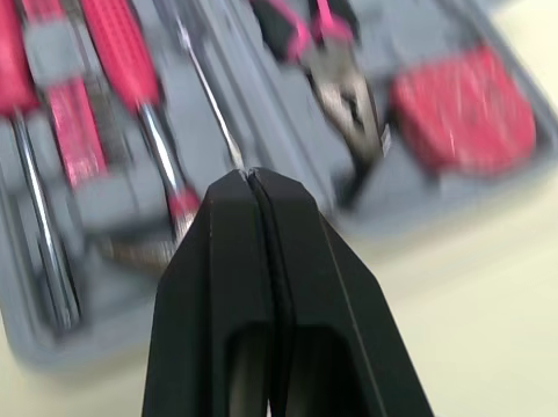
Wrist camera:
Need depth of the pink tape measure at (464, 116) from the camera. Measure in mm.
187 millimeters
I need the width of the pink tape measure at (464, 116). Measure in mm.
54 millimeters
